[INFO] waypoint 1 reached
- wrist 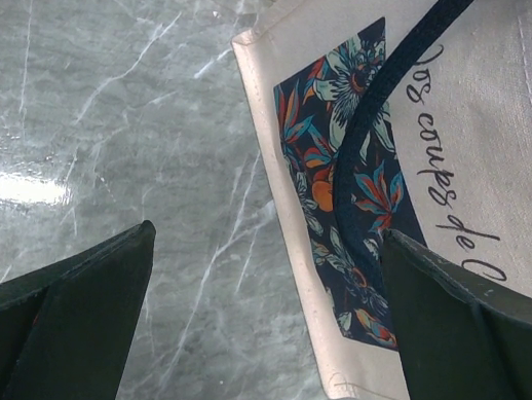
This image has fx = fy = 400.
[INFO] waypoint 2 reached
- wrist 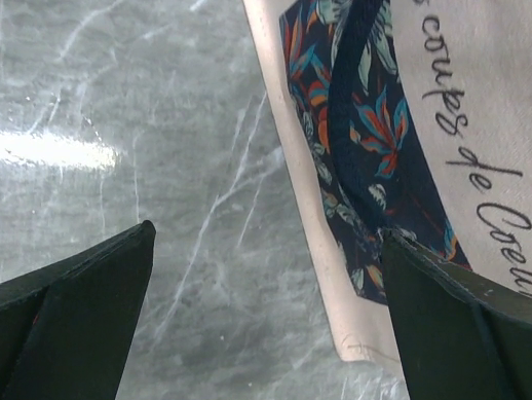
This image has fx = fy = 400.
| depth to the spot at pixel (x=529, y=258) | 16.0 centimetres |
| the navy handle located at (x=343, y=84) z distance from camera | 18.8 centimetres |
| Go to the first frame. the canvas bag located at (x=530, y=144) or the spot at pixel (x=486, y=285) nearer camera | the spot at pixel (x=486, y=285) |
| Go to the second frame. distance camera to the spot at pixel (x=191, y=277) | 30.1 centimetres |
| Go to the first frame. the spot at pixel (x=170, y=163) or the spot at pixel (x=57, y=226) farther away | the spot at pixel (x=170, y=163) |
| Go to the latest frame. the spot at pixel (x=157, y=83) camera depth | 29.6 centimetres |
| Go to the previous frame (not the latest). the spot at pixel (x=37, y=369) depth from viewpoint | 8.4 centimetres |
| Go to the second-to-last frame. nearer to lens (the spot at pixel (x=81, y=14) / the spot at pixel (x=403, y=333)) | the spot at pixel (x=403, y=333) |
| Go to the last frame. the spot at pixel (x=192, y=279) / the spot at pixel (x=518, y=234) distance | 21.7 centimetres |
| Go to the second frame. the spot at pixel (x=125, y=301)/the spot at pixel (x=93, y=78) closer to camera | the spot at pixel (x=125, y=301) |
